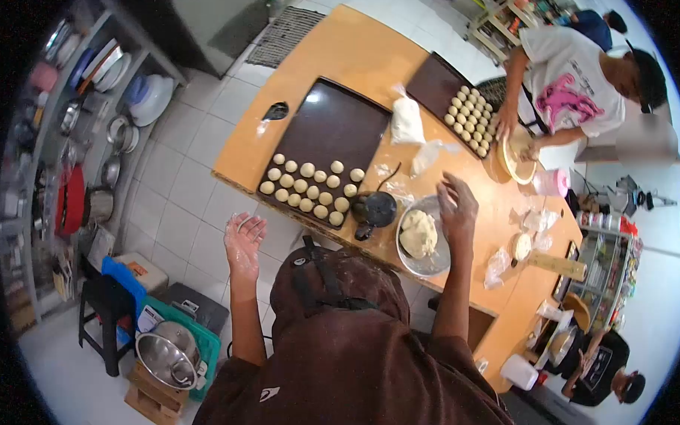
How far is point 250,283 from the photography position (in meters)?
0.393

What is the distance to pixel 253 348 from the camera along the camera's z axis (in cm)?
35.5

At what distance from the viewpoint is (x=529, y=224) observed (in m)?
0.708

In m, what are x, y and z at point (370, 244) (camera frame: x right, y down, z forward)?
(0.085, 0.087, 0.625)

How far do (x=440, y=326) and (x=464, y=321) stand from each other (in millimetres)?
52

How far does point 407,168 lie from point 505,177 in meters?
0.440

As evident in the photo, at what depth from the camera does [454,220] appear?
1.245 ft

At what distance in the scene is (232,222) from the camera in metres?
0.417

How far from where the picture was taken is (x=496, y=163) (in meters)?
0.695

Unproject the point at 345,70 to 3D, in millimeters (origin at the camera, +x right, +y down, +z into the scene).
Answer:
(13, -414, 575)

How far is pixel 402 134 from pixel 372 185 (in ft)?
0.561

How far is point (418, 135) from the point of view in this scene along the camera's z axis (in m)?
0.606

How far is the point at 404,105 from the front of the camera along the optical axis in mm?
588

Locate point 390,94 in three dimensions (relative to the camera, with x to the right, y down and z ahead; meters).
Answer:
(0.143, -0.341, 0.591)

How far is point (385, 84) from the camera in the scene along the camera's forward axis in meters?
0.587

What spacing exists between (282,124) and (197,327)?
3.381 feet

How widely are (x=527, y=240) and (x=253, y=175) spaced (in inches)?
40.52
